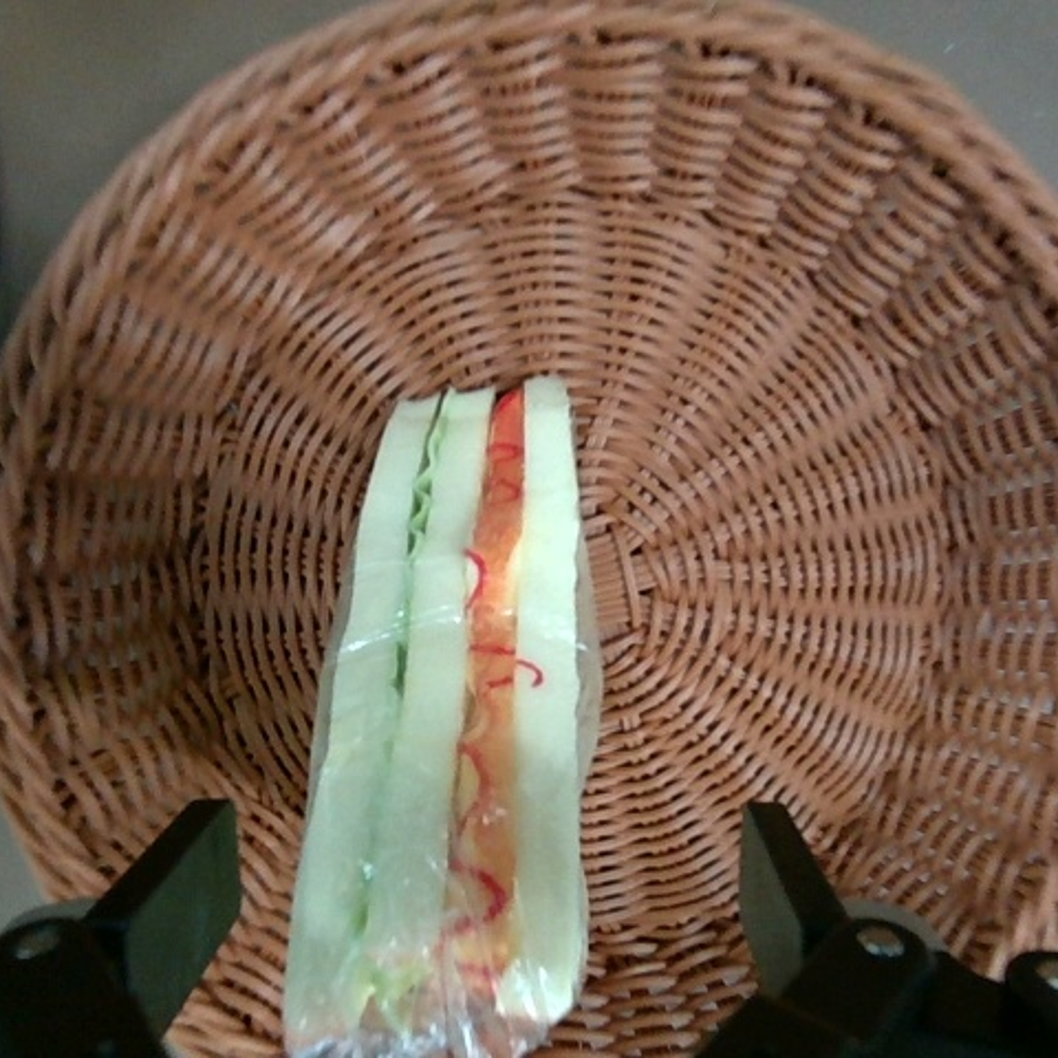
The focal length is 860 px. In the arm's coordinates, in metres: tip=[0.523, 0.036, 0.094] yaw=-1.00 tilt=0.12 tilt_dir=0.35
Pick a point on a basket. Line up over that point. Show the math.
Basket: at (884, 508)
Going straight down, the gripper lands at: (495, 814)
Offset right in the image: about 0.106 m
Offset up in the image: about 0.056 m
Image right, in the arm's axes = (cos(yaw), sin(yaw)) = (cos(-1.00), sin(-1.00)) = (0.540, -0.841)
Image up, in the arm's axes = (-sin(yaw), cos(yaw)) = (0.841, 0.540)
Move = offset right * image right + offset up * image up = 0.106 * (0.540, -0.841) + 0.056 * (0.841, 0.540) = (0.104, -0.059) m
New position = tip + move = (0.523, 0.036) + (0.104, -0.059) = (0.627, -0.023) m
Distance to move = sqrt(0.104^2 + (-0.059)^2) = 0.120 m
Lined up before the move (within 0.02 m)? 0.120 >= 0.02, so no
